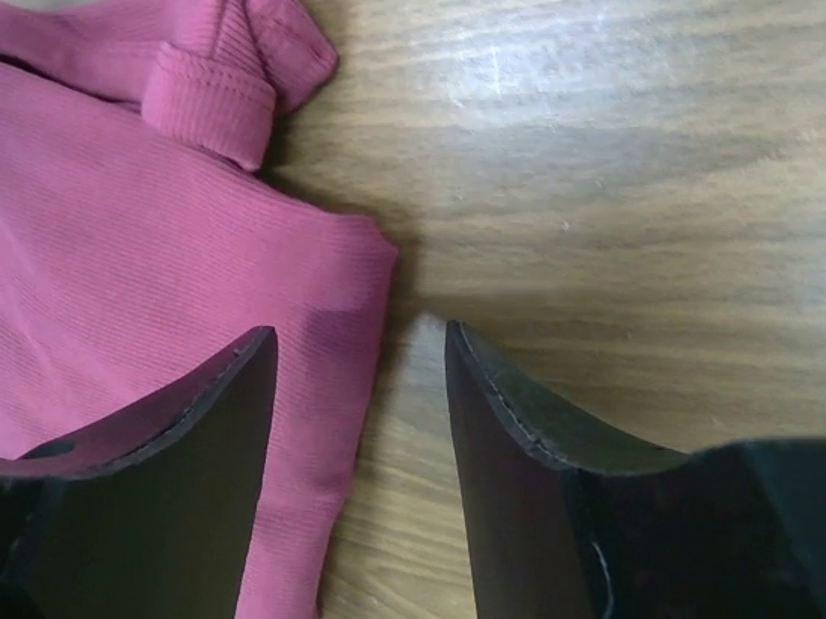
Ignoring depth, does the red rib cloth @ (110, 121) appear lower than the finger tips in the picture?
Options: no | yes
no

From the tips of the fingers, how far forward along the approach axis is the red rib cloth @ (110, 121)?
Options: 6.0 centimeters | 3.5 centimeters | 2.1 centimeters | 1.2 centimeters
6.0 centimeters

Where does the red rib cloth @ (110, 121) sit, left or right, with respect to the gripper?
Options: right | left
left

